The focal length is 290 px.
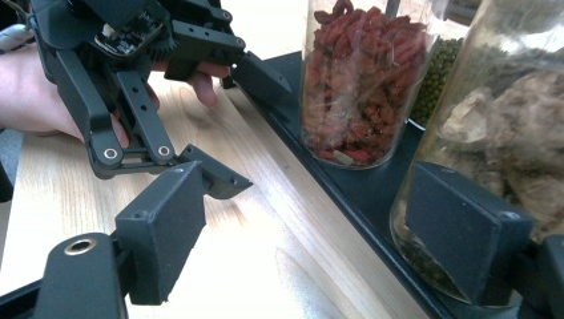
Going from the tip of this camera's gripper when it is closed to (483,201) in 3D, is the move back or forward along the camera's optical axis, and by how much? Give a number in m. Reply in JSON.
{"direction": "back", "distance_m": 0.044}

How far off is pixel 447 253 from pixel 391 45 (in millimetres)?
87

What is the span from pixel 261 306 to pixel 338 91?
10.8 cm

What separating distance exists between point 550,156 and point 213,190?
0.443ft

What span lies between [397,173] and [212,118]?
5.71 inches

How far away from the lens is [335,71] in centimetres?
13.8

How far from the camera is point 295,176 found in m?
0.188

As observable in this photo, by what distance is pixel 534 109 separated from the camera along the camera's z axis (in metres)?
0.068

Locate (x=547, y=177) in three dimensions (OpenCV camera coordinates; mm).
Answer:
(68, 5, 73)

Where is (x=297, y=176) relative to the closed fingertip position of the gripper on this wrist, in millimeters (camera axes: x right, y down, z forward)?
(2, 4, 76)

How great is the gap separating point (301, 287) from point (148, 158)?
0.315 ft

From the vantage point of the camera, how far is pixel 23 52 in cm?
16.5

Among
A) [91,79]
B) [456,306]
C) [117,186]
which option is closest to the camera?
[456,306]

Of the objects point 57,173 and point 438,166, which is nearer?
point 438,166

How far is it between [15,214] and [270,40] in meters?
0.287

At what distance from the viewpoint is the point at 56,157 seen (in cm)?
20.4

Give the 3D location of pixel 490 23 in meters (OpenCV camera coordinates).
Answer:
(0.054, -0.035, 0.074)

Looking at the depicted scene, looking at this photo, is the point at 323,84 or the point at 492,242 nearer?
the point at 492,242

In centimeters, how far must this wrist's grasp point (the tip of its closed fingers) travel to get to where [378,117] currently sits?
6.1

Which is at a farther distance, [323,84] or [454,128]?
[323,84]

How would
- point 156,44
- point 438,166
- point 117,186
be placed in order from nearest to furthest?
point 438,166, point 156,44, point 117,186

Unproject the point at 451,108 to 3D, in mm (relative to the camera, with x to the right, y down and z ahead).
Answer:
(54, -16, 91)

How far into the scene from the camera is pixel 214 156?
203 mm

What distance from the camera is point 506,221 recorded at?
0.061 m

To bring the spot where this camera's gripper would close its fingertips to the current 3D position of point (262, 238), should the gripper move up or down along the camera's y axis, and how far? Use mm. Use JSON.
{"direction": "down", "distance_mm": 36}

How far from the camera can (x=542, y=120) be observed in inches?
2.65

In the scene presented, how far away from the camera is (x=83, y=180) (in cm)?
18.9
